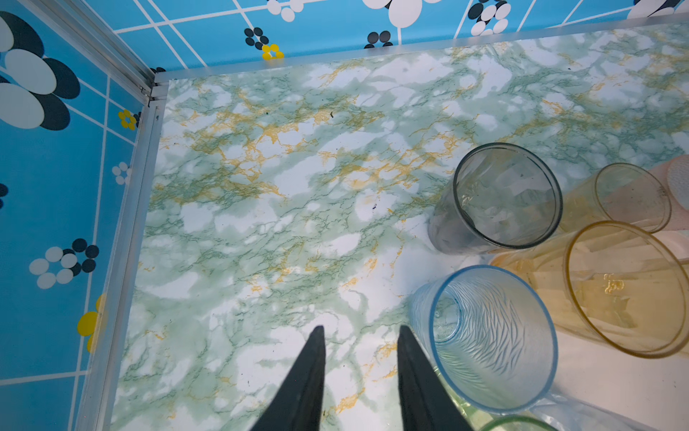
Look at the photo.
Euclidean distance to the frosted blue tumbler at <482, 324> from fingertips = 8.3 in.
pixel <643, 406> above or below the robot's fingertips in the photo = Below.
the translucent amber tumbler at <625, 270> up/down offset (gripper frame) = Down: 1.9 in.
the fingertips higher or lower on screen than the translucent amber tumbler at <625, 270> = Lower.
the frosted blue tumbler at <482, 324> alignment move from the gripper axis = Right: 5.0 in, down: 5.1 in.
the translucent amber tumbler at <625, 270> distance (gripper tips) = 9.4 in.
